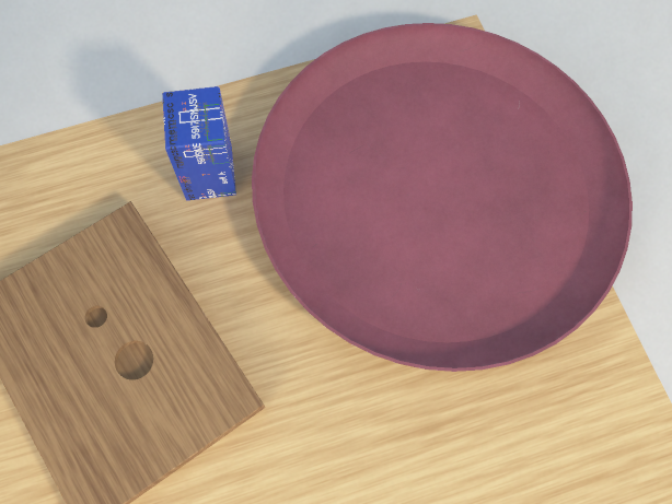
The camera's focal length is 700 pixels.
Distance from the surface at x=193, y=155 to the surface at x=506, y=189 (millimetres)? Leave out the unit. 181
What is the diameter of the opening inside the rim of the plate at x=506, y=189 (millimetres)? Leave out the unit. 207
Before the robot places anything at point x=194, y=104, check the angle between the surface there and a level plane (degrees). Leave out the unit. 0
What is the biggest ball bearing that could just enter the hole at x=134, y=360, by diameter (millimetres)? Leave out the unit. 20
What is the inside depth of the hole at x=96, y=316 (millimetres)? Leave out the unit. 5
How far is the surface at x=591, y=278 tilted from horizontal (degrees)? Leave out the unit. 36
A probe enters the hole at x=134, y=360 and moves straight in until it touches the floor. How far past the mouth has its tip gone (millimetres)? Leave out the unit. 6
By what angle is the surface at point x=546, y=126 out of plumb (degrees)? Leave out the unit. 90
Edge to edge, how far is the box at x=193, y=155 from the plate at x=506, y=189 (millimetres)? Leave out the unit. 10
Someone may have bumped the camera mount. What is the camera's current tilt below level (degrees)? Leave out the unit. 72
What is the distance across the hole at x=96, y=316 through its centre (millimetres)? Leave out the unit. 12
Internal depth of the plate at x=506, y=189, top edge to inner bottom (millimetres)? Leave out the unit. 16
